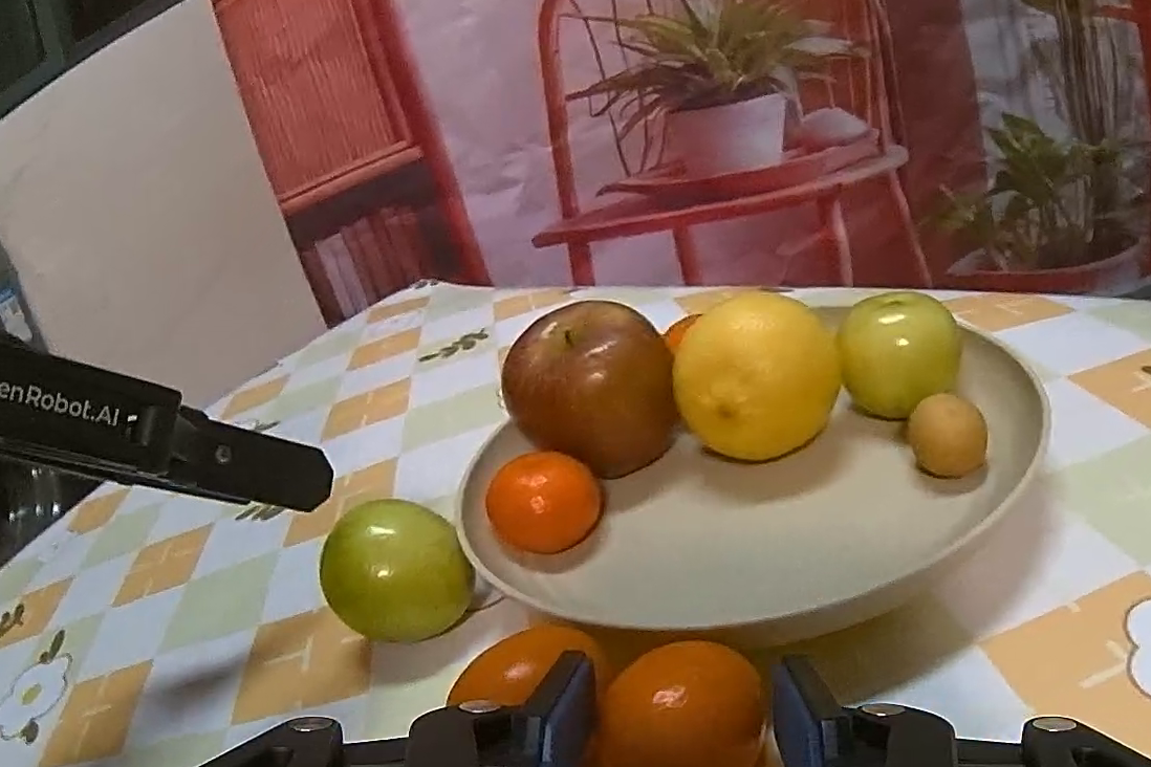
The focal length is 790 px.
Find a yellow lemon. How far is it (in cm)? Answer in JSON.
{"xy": [756, 378], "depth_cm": 24.1}
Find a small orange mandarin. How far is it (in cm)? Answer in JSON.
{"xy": [543, 501], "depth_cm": 24.6}
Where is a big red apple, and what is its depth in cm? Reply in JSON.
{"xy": [588, 387], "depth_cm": 25.9}
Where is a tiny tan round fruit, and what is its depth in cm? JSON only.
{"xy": [946, 435], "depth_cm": 23.3}
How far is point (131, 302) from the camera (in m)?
1.065
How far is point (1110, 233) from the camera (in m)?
0.967
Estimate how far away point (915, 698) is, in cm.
17.8
